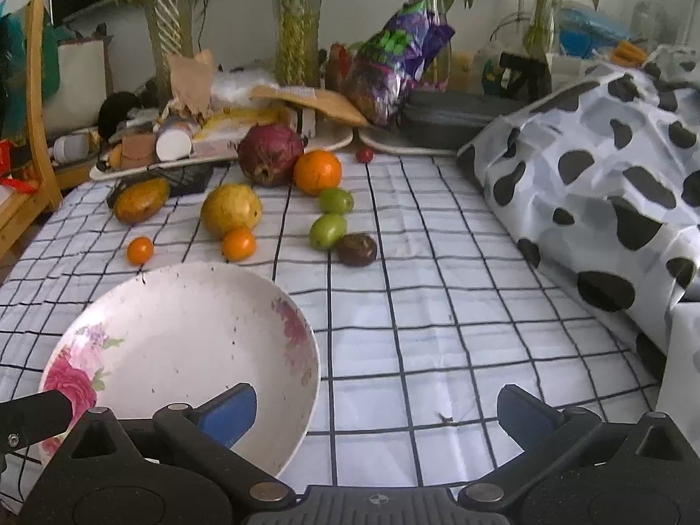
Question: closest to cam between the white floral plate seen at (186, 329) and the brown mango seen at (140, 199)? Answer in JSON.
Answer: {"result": "white floral plate"}

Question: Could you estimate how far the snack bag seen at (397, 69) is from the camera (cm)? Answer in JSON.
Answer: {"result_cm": 46.0}

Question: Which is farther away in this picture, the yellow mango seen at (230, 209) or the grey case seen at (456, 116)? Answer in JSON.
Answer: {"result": "grey case"}

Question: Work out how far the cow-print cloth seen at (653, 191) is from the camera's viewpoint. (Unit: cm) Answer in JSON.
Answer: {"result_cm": 31.0}

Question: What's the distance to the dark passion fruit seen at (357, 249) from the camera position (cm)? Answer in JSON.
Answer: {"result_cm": 30.8}

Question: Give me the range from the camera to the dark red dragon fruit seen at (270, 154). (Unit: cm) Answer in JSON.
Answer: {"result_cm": 36.6}

